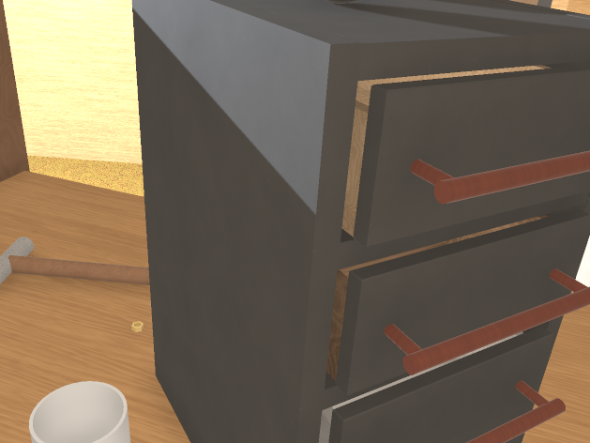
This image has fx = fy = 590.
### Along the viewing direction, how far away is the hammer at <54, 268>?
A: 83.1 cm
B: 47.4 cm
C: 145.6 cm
A

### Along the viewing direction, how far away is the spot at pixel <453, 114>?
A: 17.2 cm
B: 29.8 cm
B

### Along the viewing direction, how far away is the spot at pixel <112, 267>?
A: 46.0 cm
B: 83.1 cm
B

